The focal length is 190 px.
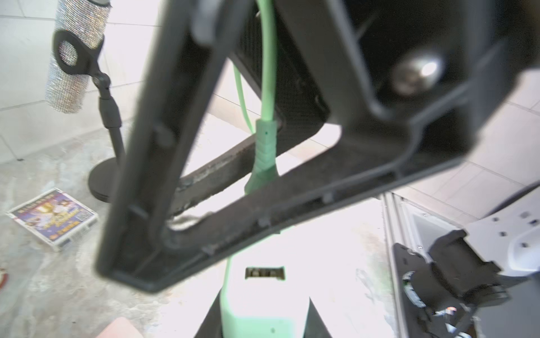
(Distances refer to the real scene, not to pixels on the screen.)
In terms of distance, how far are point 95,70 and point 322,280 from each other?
17.72 inches

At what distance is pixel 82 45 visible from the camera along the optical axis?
0.740 ft

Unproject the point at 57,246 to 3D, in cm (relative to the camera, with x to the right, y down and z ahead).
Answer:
(-27.2, 8.5, 25.0)

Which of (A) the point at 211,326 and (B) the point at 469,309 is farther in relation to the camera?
(B) the point at 469,309

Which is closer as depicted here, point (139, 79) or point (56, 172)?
point (56, 172)

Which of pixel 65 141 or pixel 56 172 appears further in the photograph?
pixel 65 141

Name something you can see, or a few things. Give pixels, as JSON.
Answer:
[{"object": "green plug", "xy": [265, 143]}]

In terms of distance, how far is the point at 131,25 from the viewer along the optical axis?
0.438 meters

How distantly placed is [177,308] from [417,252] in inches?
19.70

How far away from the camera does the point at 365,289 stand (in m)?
0.340

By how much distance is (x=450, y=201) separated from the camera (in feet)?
1.809

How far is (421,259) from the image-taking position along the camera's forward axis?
414 mm

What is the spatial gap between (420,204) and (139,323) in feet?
2.422

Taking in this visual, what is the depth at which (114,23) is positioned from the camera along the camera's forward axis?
1.338 ft

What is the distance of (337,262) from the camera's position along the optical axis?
364 millimetres

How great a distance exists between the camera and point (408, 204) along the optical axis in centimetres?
56.6

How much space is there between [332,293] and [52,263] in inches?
16.00

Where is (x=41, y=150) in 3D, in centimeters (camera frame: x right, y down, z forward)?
(-42.0, -4.9, 35.9)
